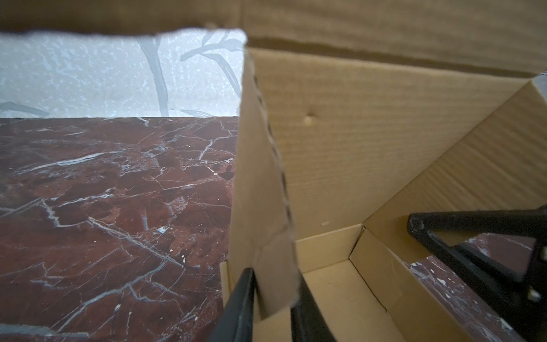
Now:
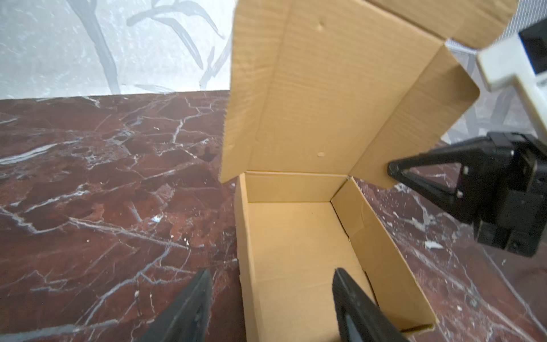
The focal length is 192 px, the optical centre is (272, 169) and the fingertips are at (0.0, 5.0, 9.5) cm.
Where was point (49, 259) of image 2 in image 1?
[57, 253]
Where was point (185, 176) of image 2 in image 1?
[201, 191]
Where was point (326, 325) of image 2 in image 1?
out of view
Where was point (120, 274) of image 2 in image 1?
[109, 282]
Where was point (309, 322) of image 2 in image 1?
out of view
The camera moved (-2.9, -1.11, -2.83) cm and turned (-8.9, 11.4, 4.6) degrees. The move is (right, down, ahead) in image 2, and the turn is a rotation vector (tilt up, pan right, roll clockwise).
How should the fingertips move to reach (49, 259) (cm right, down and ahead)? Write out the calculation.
Match in image 1: (57, 253)
Lens distortion: small
Without the rotation = (57, 253) rotated by (8.9, -11.4, -4.6) degrees = (-23, 260)
Disparity in x = -23 - 49 = -72 px
Pixels from centre = -23 - 272 = -295 px
Depth = (focal length × move right - pixels from centre × move ahead) / disparity = (192 × (-2.9) - (-295) × (-2.83)) / (-72) = (-556.8 - 834.85) / (-72) = -1391.65 / (-72) = 19.3 cm
Right of the camera ≈ -22.5 cm
Down from the camera ≈ 8.5 cm
Offset = (right, down, depth) - fingertips = (-22.5, 8.5, 19.3) - (0.0, 5.0, 9.5) = (-22.5, 3.5, 9.8) cm
Would closing now pinch that exact spot? no
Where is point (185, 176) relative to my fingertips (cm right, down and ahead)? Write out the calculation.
Match in image 1: (201, 191)
Lens distortion: small
Without the rotation = (201, 191) rotated by (8.9, -11.4, -4.6) degrees = (155, 169)
Disparity in x = 155 - 185 = -30 px
Pixels from centre = 155 - 272 = -117 px
Depth = (focal length × move right - pixels from centre × move ahead) / disparity = (192 × (-2.9) - (-117) × (-2.83)) / (-30) = (-556.8 - 331.11) / (-30) = -887.91 / (-30) = 29.6 cm
Right of the camera = (x - centre x) × depth / focal length = (185 - 272) × 29.6 / 192 = -13.4 cm
Down from the camera = (y - centre y) × depth / focal length = (176 - 169) × 29.6 / 192 = 1.1 cm
Offset = (right, down, depth) - fingertips = (-13.4, 1.1, 29.6) - (0.0, 5.0, 9.5) = (-13.4, -3.9, 20.1) cm
Would closing now pinch that exact spot? no
